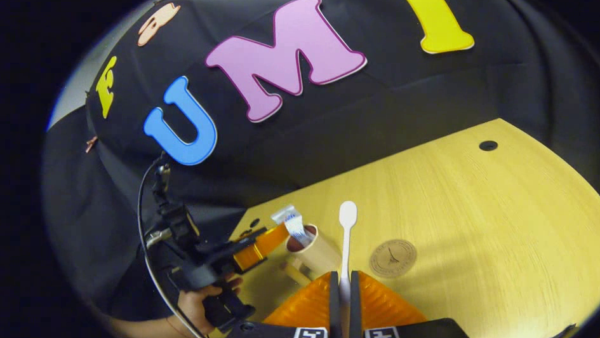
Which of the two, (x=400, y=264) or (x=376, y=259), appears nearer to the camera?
(x=400, y=264)

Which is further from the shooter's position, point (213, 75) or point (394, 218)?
point (213, 75)

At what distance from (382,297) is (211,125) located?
65.1cm

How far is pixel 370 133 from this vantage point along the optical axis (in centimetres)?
56.4

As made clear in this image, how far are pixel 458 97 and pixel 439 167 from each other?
256 mm

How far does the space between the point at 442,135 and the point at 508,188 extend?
32.4 cm

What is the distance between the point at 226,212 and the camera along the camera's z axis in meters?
0.859

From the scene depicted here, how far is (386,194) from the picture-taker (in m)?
0.470

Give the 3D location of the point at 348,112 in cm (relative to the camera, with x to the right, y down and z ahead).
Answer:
(12.6, -17.8, 52.8)

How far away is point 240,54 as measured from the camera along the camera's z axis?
445mm

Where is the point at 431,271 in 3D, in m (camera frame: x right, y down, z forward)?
(0.201, 0.183, 0.233)

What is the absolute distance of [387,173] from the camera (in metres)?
0.540

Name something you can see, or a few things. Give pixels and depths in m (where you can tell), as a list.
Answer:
- toothbrush (346, 237)
- coaster (393, 258): 0.301 m

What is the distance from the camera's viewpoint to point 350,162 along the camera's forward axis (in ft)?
2.111

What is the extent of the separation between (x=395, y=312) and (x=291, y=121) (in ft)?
1.822

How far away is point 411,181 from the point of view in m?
0.451

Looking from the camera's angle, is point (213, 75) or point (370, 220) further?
point (213, 75)

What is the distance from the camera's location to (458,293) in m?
0.169
